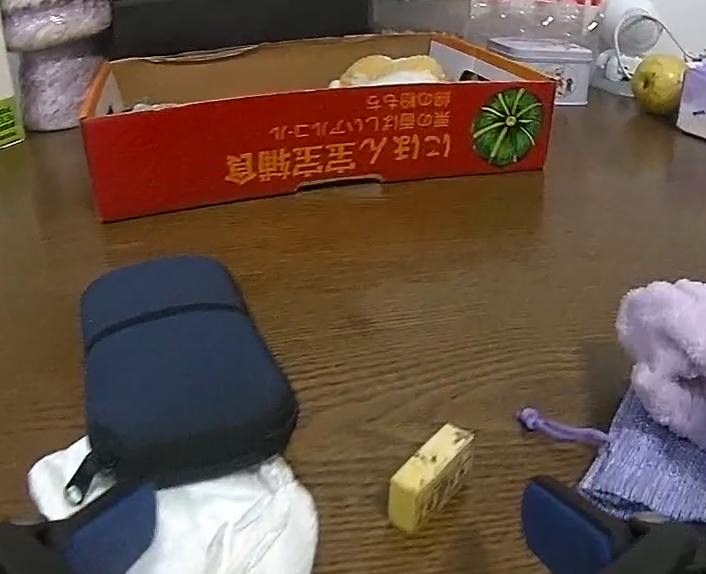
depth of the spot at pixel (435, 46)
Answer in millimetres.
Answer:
604 mm.
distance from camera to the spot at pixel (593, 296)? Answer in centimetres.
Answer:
30.8 cm.
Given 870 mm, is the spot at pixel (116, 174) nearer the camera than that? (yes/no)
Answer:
Yes.
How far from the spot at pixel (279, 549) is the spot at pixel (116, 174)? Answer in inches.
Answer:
11.1 in.
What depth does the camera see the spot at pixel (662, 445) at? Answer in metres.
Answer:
0.204 m.
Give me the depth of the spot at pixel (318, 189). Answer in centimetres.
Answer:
42.5 cm.
